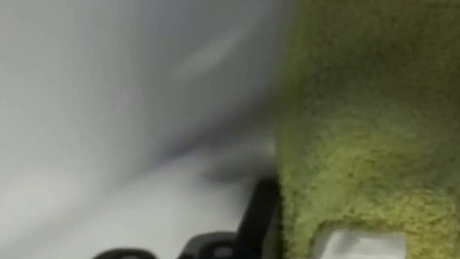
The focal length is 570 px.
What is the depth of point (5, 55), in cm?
14.1
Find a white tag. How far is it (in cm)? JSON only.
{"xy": [361, 255], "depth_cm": 15.3}
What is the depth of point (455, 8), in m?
0.129
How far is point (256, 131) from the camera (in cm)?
15.2
